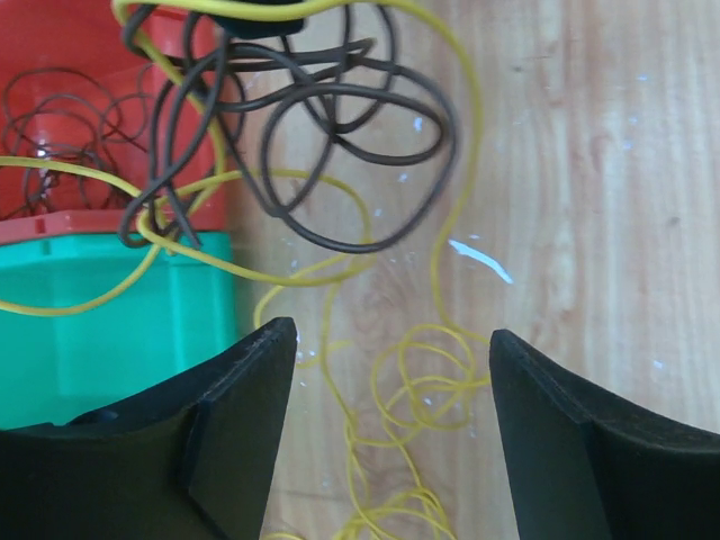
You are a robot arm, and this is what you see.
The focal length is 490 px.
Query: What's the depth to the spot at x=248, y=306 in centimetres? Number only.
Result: 27.7
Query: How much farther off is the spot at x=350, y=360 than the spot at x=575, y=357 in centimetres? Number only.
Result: 4.6
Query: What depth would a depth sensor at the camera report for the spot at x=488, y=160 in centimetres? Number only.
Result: 21.9
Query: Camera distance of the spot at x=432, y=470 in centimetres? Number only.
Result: 23.3
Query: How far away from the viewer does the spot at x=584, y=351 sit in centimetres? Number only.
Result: 20.3
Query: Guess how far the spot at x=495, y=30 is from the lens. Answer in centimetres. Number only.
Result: 21.6
